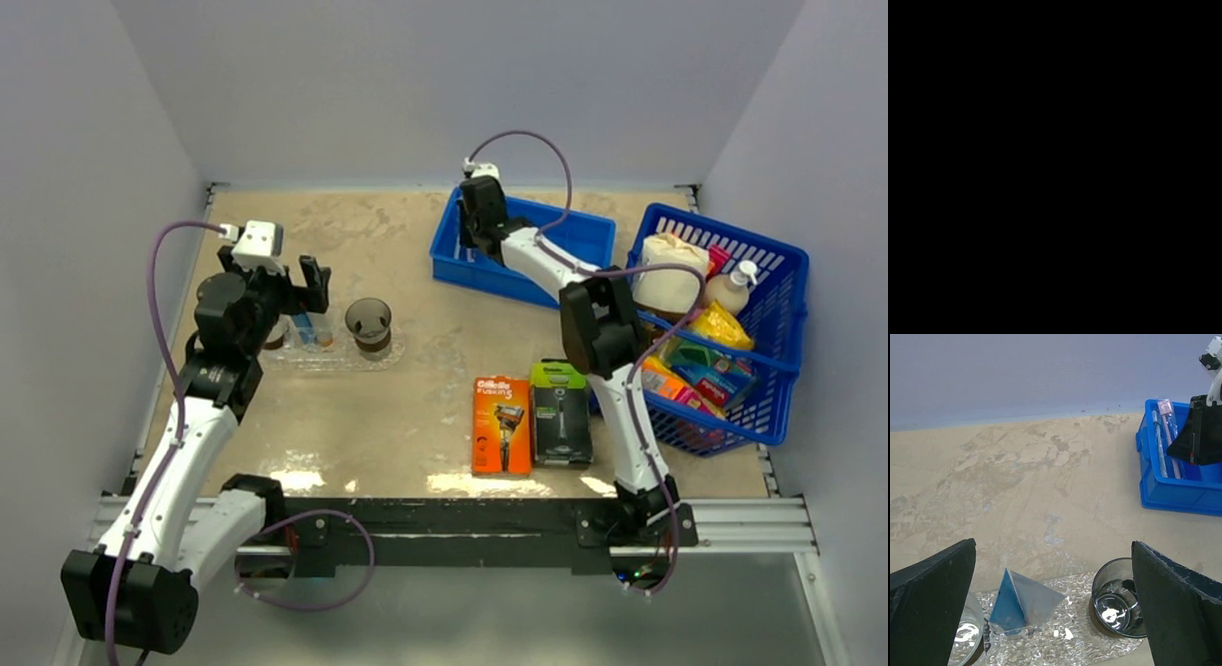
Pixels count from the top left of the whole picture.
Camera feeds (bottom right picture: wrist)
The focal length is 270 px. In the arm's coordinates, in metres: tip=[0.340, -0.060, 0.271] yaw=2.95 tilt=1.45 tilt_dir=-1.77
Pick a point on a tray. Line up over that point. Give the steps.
Tray: at (1070, 648)
Going straight down, the gripper lands at: (1050, 597)
Offset right in the image ≈ 0.027 m
Offset up in the image ≈ -0.023 m
Image right, in the arm's axes = (cos(yaw), sin(yaw)) = (cos(2.95), sin(2.95)) = (-0.982, 0.190)
Image up, in the arm's axes = (-sin(yaw), cos(yaw)) = (-0.190, -0.982)
Move = offset right × image right + offset up × image up = 0.027 × (-0.982, 0.190) + (-0.023) × (-0.190, -0.982) = (-0.022, 0.028) m
Target = tip + move = (0.340, -0.060) + (-0.022, 0.028) = (0.318, -0.032) m
Length of the move = √((-0.022)² + 0.028²) = 0.036 m
Already lined up (within 0.02 m)? 0.036 ≥ 0.02, so no
